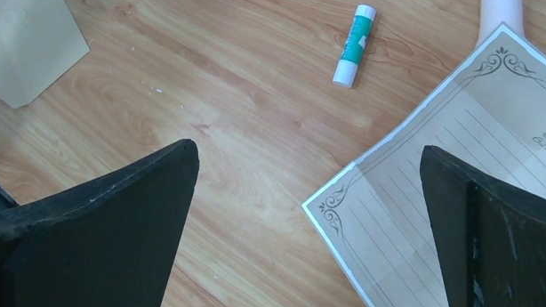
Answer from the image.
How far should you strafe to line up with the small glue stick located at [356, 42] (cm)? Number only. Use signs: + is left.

-3.8

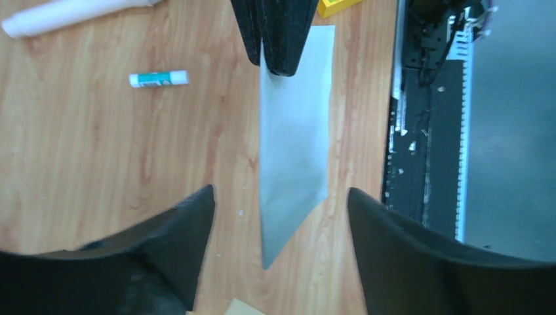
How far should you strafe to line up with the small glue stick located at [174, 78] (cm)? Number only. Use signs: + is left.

15.9

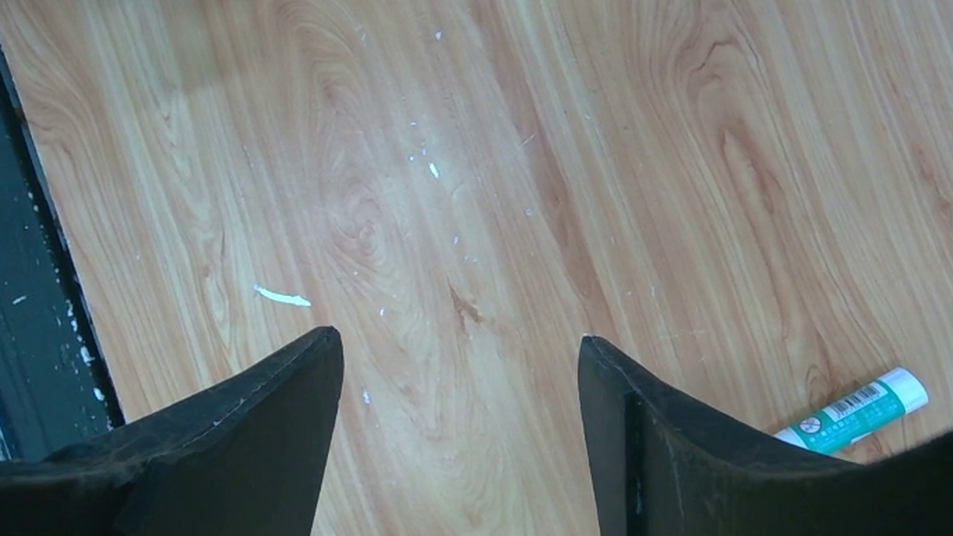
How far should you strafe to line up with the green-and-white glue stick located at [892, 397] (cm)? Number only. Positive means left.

-19.7

